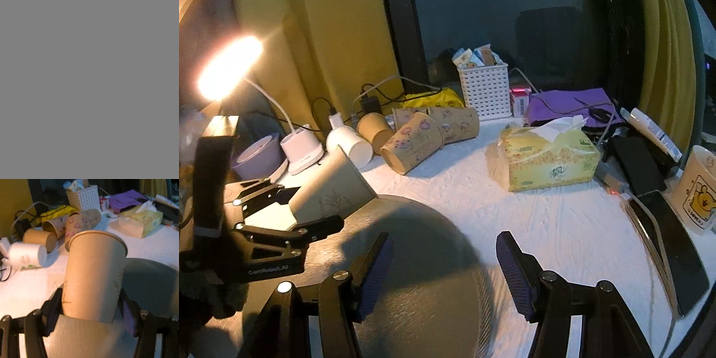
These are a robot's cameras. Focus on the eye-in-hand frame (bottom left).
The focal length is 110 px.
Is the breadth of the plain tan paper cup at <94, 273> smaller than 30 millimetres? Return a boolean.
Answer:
False
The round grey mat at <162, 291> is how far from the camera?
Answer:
It's about 156 millimetres away.
